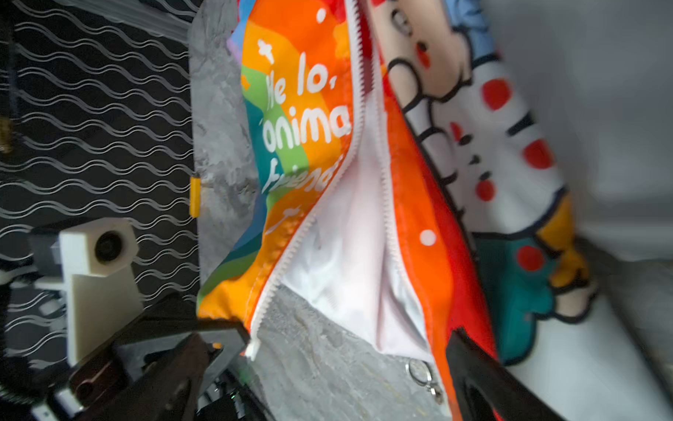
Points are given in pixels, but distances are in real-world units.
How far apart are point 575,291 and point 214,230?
1.813 ft

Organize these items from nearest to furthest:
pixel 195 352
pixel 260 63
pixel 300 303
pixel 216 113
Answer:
pixel 195 352, pixel 260 63, pixel 300 303, pixel 216 113

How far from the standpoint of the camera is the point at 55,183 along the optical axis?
18.74 inches

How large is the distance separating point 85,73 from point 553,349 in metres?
0.83

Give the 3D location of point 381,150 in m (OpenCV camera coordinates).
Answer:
(0.030, -0.038, 0.168)

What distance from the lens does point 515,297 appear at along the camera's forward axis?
11.8cm

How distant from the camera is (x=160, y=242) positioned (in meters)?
0.61

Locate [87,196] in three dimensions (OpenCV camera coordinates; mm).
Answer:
(-539, -29, 511)

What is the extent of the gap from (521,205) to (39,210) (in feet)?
2.47

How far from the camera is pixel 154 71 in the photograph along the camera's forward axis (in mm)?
595

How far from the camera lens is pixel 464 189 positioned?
12.1cm

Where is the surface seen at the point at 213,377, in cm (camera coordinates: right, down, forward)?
(-8.4, 10.7, 16.8)

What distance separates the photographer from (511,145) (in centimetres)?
11.1

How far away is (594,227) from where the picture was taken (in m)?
0.12

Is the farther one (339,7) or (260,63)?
(260,63)

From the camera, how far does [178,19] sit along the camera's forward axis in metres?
0.59

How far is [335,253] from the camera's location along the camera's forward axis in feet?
0.79

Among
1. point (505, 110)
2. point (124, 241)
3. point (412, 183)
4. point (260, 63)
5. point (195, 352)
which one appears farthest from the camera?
point (260, 63)

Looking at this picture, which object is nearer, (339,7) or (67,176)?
(339,7)

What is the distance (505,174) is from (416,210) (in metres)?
0.05

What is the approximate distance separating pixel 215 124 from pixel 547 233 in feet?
1.73

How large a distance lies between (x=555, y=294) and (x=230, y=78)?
48.6 cm

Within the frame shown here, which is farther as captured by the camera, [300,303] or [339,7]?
[300,303]
